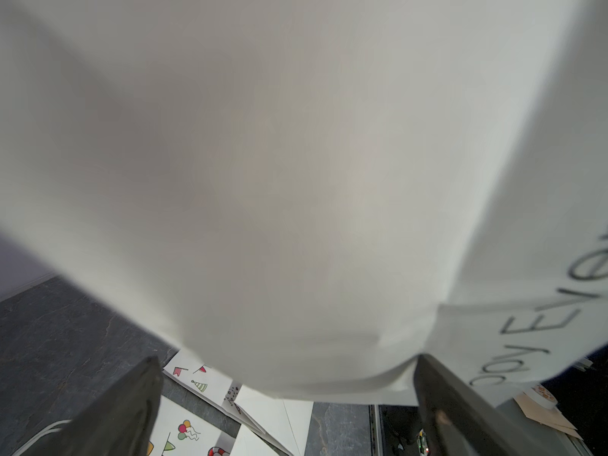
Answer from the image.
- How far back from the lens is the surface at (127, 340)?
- About 44.9 centimeters from the camera.
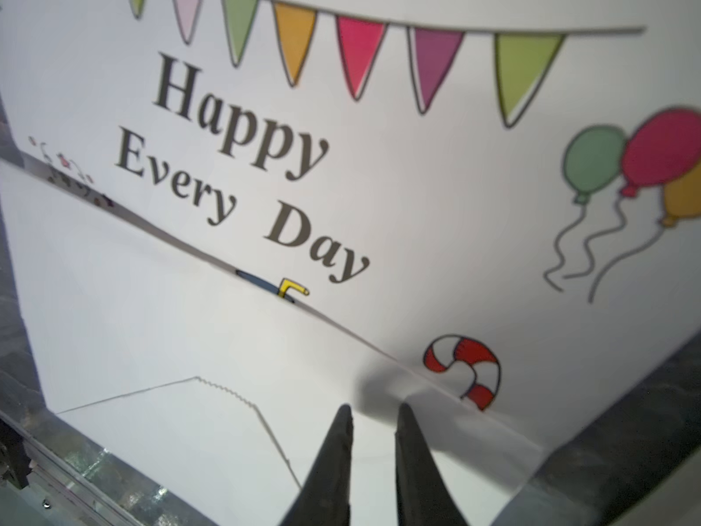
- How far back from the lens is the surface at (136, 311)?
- About 13.0 centimeters from the camera.
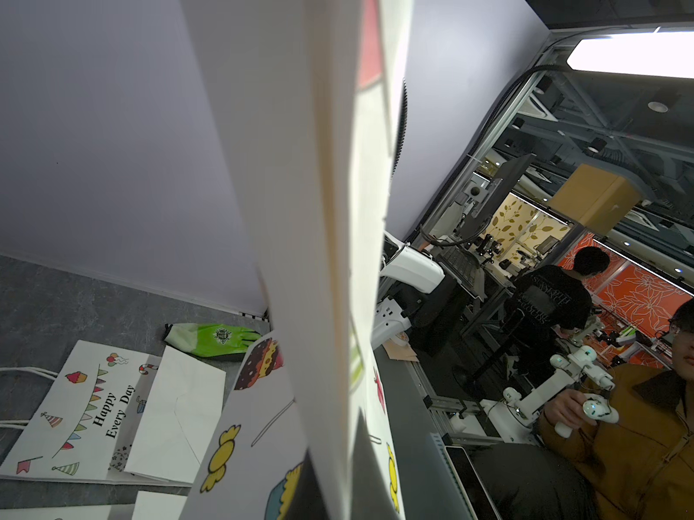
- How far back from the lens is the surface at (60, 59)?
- About 46.4 centimeters from the camera.
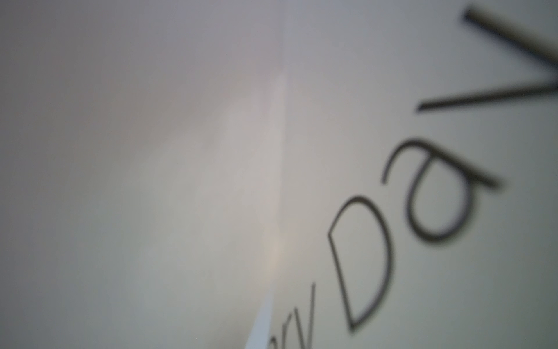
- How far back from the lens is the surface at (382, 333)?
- About 7.2 centimeters from the camera.
